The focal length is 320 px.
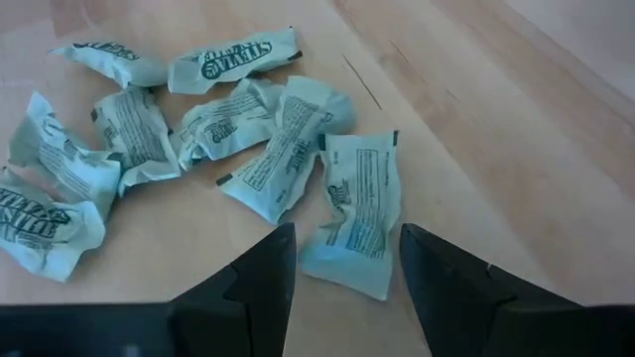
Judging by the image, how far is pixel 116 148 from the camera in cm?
12.2

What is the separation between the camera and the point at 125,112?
5.08 inches

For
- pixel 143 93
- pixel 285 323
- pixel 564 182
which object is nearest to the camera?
pixel 285 323

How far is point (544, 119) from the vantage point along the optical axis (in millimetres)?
127

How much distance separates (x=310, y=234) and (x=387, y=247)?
0.03m

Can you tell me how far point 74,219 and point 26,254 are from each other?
1.8 cm

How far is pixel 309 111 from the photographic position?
12.1 cm

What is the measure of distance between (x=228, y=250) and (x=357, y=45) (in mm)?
107

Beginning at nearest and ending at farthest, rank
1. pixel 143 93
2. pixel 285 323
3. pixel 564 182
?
pixel 285 323 → pixel 564 182 → pixel 143 93

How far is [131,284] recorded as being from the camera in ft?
0.36

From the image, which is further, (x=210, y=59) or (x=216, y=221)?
(x=210, y=59)

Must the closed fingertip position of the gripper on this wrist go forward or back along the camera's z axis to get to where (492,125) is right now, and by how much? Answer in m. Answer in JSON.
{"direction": "forward", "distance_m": 0.018}

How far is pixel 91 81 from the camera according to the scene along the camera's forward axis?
0.15 metres

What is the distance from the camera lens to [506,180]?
4.62 inches

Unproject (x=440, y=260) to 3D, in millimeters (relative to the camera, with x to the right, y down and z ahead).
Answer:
(29, 19, 78)

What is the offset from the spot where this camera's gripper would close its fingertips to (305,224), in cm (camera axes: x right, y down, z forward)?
(-1.6, -0.4, 0.5)

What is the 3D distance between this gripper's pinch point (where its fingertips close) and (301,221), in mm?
19

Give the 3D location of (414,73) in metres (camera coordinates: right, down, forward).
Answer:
(0.041, -0.048, 0.140)

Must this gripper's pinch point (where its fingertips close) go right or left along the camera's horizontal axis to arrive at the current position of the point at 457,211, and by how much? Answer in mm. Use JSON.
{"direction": "right", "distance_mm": 39}

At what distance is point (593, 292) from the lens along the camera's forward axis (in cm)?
10.1

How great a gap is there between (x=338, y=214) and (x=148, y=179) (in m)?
0.07

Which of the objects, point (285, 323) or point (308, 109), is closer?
point (285, 323)

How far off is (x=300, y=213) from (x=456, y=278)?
0.196 ft

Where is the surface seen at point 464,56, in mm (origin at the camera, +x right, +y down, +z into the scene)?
(64, -57, 143)

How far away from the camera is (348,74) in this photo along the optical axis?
0.14m

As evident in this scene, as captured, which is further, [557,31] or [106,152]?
[557,31]

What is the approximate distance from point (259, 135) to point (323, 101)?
2.9cm
